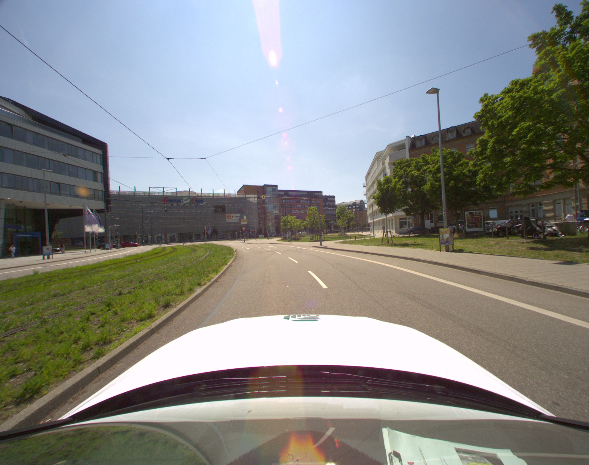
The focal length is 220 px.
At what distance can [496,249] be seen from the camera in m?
11.0

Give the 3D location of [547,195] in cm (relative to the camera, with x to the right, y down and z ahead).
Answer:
(3169, -453, 2801)

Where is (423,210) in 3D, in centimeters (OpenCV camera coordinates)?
(1686, -276, 2972)

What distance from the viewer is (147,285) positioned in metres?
6.88

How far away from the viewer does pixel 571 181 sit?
1256 centimetres

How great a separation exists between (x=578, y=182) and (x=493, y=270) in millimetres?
11623

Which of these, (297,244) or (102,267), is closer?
(102,267)

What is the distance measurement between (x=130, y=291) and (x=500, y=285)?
32.6 feet

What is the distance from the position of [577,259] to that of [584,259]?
21 cm

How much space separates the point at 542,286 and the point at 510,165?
8167 millimetres

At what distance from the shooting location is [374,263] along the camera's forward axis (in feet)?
33.9

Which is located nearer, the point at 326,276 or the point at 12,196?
the point at 326,276

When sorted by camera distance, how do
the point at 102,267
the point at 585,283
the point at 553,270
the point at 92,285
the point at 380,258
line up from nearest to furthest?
the point at 585,283
the point at 553,270
the point at 92,285
the point at 380,258
the point at 102,267

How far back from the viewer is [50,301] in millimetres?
5658

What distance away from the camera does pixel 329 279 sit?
725 centimetres

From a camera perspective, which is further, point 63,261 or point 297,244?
point 297,244

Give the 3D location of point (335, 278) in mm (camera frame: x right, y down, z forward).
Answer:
(1240, 1581, 7472)

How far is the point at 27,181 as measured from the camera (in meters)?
34.2

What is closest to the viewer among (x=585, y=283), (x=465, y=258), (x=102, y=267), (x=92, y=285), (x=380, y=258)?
(x=585, y=283)

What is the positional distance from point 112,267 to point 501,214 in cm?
4936

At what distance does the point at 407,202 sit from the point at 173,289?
3345 centimetres

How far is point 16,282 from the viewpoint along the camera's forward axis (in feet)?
30.3

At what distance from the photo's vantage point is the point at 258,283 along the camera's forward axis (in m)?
7.11
